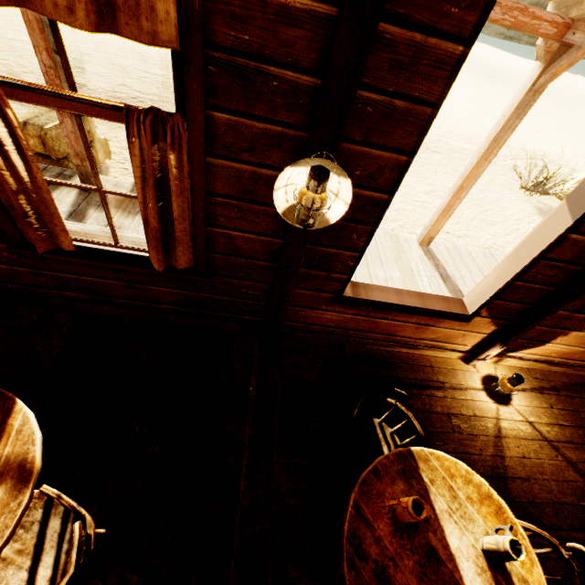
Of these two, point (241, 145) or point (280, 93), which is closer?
point (280, 93)

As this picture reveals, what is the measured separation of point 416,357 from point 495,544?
193cm

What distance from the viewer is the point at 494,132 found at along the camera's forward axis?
3498mm

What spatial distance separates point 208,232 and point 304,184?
0.81m

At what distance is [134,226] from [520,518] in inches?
193

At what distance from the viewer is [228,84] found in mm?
1436

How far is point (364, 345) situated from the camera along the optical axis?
320cm

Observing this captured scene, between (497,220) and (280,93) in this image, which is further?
(497,220)

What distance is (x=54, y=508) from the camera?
1.55 metres

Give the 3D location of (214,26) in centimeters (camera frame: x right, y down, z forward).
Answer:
(-34, -116, 128)

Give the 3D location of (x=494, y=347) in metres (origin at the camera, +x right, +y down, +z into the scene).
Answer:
(2.11, 0.58, 3.06)

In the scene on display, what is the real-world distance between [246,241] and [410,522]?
6.46 feet

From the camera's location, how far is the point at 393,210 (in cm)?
620

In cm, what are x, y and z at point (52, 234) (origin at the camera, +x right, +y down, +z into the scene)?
(-176, -43, 215)

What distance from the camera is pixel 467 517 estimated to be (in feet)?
5.32

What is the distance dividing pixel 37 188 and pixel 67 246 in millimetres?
469

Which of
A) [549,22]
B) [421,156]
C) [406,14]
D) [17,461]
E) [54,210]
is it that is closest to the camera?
[406,14]

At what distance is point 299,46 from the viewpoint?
1.32 metres

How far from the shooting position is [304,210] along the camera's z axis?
5.41 ft

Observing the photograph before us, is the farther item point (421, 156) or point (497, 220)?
point (421, 156)

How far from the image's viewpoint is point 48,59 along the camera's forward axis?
9.77ft

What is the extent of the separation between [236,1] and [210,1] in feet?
0.35

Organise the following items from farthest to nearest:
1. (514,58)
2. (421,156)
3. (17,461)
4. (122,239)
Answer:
(514,58), (421,156), (122,239), (17,461)
